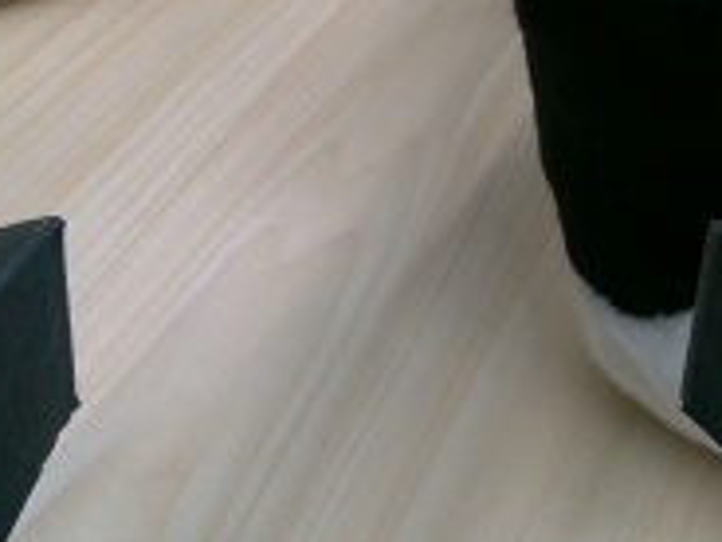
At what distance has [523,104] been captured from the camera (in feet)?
0.898

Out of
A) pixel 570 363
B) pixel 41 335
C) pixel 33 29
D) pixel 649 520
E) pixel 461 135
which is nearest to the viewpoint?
pixel 41 335

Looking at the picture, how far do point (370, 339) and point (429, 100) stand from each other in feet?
0.296

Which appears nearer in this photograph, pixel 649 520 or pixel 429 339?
pixel 649 520

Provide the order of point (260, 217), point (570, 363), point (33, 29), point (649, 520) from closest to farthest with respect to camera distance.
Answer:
point (649, 520), point (570, 363), point (260, 217), point (33, 29)

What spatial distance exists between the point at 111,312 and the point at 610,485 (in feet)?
0.431

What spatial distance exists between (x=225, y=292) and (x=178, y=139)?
0.060m

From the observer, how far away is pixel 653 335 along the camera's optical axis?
17.4cm

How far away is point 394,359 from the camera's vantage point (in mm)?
220

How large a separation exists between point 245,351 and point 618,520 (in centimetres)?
9.7

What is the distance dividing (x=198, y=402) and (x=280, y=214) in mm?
62

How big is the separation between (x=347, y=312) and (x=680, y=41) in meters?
0.121

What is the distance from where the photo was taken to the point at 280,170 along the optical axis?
0.836ft

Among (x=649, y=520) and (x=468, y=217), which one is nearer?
(x=649, y=520)

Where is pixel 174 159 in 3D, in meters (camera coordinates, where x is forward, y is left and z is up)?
(0.256, 0.058, 0.035)

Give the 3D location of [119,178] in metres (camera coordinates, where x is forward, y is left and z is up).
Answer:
(0.251, 0.073, 0.028)

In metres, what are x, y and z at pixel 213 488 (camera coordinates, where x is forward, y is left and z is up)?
(0.200, 0.035, -0.050)

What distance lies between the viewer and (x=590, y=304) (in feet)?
0.609

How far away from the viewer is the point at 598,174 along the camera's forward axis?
0.153 m

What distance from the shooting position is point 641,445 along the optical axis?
210 mm

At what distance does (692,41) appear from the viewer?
0.127 meters

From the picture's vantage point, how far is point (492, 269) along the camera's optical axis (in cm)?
23.7

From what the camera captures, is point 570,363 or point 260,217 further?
point 260,217
